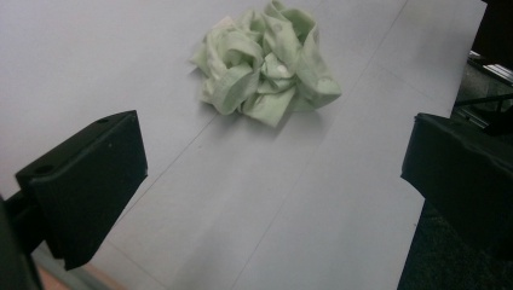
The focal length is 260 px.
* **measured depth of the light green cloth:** 225 mm
